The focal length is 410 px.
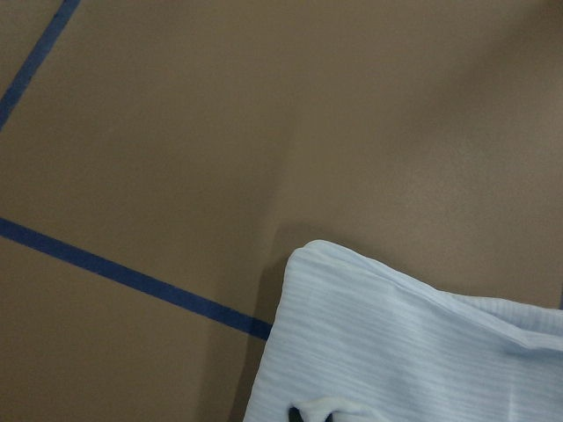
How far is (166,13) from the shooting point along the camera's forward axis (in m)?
0.29

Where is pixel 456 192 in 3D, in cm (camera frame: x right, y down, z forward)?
(12.2, -1.4, 28.7)

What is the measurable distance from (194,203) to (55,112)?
0.11 m

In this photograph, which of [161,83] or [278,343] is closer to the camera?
[278,343]

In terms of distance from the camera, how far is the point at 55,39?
270mm

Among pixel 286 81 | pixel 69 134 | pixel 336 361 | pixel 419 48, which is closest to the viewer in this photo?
pixel 336 361

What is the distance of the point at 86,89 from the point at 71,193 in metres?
0.07

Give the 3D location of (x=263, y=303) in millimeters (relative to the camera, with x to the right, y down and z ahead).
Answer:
(-11, 56, 252)

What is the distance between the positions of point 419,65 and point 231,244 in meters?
0.19

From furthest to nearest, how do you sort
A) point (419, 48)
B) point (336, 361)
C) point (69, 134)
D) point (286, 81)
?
point (419, 48), point (286, 81), point (69, 134), point (336, 361)

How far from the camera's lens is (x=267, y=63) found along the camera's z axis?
289 mm

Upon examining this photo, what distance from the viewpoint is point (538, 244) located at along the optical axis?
288mm

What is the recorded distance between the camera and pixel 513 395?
250mm

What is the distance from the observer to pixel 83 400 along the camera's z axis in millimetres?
227

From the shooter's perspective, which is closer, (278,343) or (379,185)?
(278,343)

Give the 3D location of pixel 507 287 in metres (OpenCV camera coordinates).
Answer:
(0.152, 0.050, 0.275)

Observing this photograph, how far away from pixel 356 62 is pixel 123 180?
7.22 inches

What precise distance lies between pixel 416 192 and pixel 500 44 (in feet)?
0.49

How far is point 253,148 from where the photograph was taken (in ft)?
0.90

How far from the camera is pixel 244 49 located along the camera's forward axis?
0.29 meters

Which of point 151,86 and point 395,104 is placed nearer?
point 151,86

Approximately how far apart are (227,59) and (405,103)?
0.432ft

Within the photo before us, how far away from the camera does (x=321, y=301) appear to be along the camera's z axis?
0.792 ft
